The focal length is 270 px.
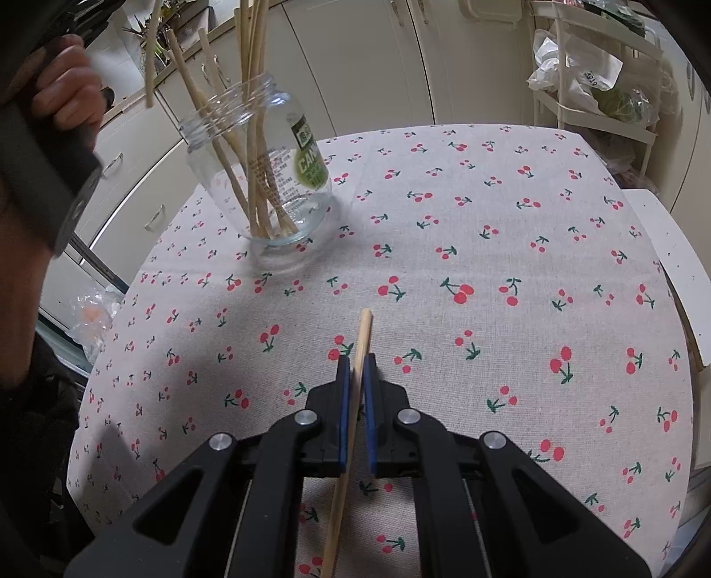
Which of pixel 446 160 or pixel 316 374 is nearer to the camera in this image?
pixel 316 374

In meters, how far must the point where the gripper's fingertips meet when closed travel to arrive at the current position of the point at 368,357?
0.01

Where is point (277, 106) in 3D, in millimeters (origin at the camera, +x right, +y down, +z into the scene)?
(-46, -110, 125)

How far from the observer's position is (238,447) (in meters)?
0.07

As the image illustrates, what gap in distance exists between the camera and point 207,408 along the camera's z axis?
13.9 cm

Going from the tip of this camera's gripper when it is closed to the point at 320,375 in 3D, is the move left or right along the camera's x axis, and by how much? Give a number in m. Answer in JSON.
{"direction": "left", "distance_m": 0.020}

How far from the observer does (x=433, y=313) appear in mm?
134

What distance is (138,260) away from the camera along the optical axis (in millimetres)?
889

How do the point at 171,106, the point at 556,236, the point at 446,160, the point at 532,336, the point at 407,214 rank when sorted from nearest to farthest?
the point at 532,336 → the point at 556,236 → the point at 407,214 → the point at 446,160 → the point at 171,106

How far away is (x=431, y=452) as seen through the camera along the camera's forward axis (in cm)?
6.3

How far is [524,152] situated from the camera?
7.13 inches

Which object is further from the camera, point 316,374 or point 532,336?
point 316,374

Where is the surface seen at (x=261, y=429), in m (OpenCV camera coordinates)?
(-0.050, 0.068, 0.124)

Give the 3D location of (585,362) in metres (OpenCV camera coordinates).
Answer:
(0.108, 0.031, 0.093)

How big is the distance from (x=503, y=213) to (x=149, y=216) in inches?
51.16

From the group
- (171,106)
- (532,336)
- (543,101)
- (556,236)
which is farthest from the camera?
(171,106)

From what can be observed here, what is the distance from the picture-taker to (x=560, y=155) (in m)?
0.17

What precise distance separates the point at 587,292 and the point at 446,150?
6.64 inches

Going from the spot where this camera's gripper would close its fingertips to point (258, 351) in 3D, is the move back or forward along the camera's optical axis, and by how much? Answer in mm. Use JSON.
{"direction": "forward", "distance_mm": 23}

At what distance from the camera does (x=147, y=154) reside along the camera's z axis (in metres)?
0.82

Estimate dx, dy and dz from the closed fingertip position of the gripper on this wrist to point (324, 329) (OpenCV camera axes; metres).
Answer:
(-0.019, -0.019, 0.019)

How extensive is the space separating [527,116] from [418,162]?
79.5 cm

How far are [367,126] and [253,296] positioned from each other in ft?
3.07

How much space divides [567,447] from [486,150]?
226 mm

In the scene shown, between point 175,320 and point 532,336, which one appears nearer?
point 532,336

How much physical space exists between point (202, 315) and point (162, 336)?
0.05 m

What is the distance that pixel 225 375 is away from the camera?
14.9cm
